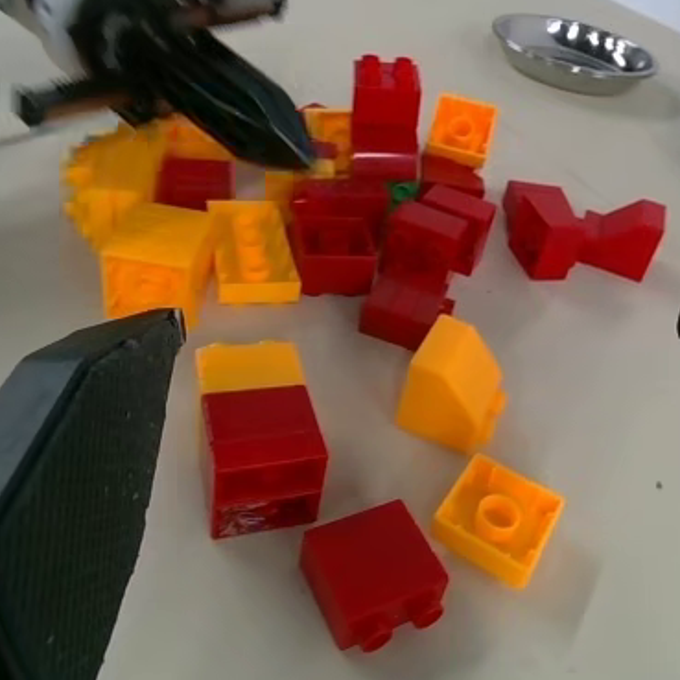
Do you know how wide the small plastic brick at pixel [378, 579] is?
1.3 inches.

